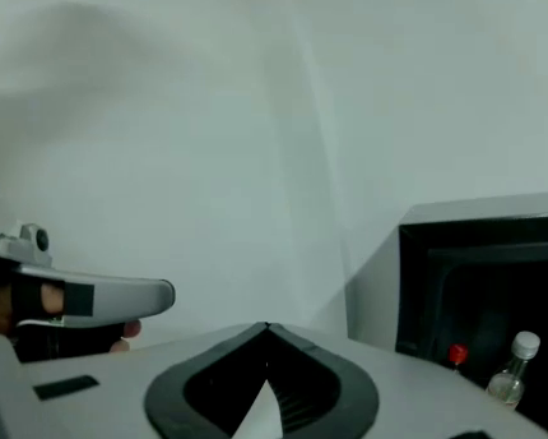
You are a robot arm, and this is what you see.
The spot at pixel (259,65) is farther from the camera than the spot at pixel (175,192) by 20 cm.
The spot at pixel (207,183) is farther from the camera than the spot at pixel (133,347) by 15 cm.
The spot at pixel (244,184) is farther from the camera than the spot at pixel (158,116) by 14 cm.
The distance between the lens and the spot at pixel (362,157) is 47 cm.
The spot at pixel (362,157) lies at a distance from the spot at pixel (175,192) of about 45 cm.
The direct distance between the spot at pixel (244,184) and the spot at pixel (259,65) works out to 43 cm.
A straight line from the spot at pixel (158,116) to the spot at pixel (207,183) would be 17 cm long.
